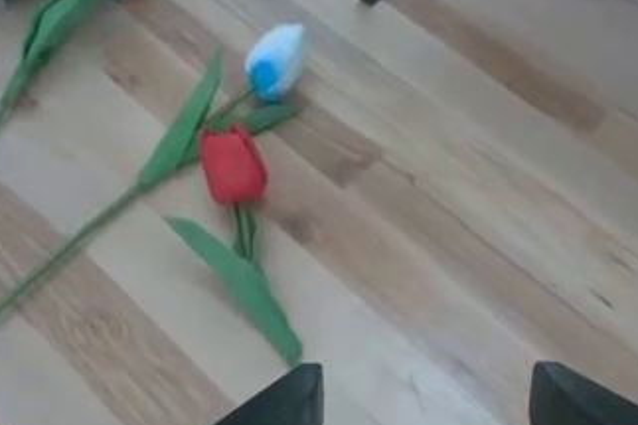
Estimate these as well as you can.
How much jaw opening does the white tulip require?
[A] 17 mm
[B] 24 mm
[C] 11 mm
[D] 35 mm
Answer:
[D]
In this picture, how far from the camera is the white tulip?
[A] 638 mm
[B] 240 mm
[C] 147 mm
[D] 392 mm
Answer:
[D]
